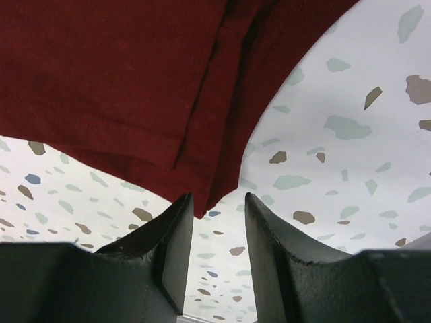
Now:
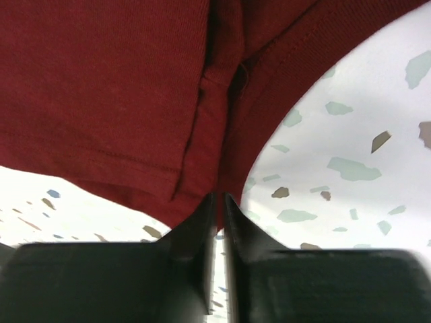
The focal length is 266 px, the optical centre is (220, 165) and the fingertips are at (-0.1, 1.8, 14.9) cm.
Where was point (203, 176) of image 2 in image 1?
[207, 140]
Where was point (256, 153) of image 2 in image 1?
[258, 115]
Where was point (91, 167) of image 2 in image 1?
[90, 133]
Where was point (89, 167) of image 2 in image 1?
[88, 134]
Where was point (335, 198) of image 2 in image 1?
[329, 160]
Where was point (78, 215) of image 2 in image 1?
[60, 203]
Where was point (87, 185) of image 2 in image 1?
[83, 155]
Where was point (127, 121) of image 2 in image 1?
[133, 82]
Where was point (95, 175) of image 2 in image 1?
[94, 143]
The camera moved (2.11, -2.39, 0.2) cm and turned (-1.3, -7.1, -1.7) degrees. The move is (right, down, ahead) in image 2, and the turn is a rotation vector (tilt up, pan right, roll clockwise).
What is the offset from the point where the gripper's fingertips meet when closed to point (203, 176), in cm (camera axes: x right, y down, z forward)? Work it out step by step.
Same point in image 1: (207, 140)
Lens distortion: small
With the camera's turn undone = (207, 140) rotated by (1.3, 7.1, 1.7) degrees = (241, 134)
Shift in y = 134 − 176 = -42 px
Pixels from centre = 134 − 165 = -31 px
Depth = (focal length × move down − pixels from centre × move ahead) ÷ shift = (266 × (-2.39) − (-31) × 0.2) ÷ (-42) = (-635.74 − (-6.2)) ÷ (-42) = -629.54 ÷ (-42) = 15.0 cm
Right of the camera = (x − centre x) × depth ÷ focal length = (203 − 220) × 15.0 ÷ 266 = -1.0 cm
Down from the camera = (y − centre y) × depth ÷ focal length = (176 − 165) × 15.0 ÷ 266 = 0.6 cm
Offset = (right, down, depth) − fingertips = (-1.0, 0.6, 15.0) − (-0.1, 1.8, 14.9) = (-0.9, -1.2, 0.1) cm
Between the fingers? maybe
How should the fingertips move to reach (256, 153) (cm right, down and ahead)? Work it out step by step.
Same point in image 1: (258, 115)
Lens distortion: small
With the camera's turn undone = (258, 115) rotated by (1.3, 7.1, 1.7) degrees = (294, 109)
Shift in y = 109 − 153 = -44 px
Pixels from centre = 109 − 165 = -56 px
Depth = (focal length × move down − pixels from centre × move ahead) ÷ shift = (266 × (-2.39) − (-56) × 0.2) ÷ (-44) = (-635.74 − (-11.2)) ÷ (-44) = -624.54 ÷ (-44) = 14.2 cm
Right of the camera = (x − centre x) × depth ÷ focal length = (256 − 220) × 14.2 ÷ 266 = 1.9 cm
Down from the camera = (y − centre y) × depth ÷ focal length = (153 − 165) × 14.2 ÷ 266 = -0.6 cm
Offset = (right, down, depth) − fingertips = (1.9, -0.6, 14.2) − (-0.1, 1.8, 14.9) = (2.0, -2.4, -0.7) cm
Between the fingers? no
